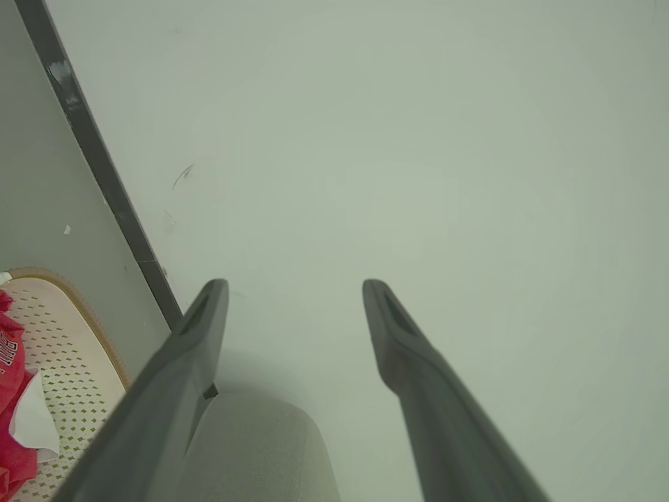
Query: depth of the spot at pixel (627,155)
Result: 51.0 cm
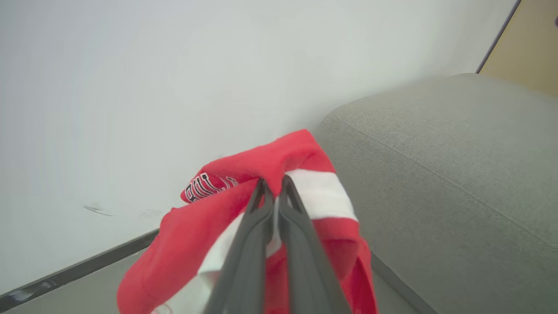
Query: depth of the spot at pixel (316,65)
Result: 53.1 cm
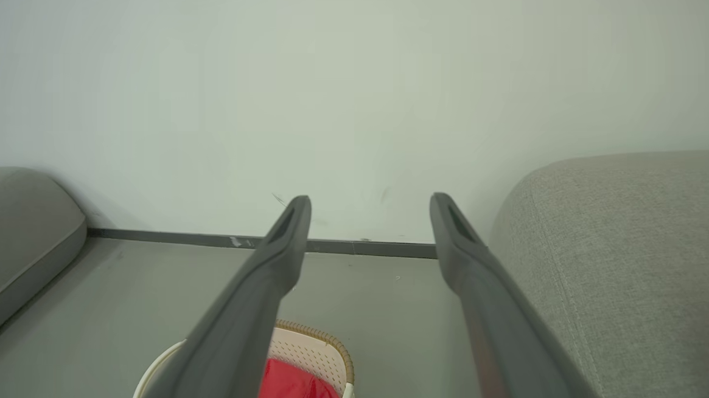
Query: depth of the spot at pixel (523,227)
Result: 32.8 cm
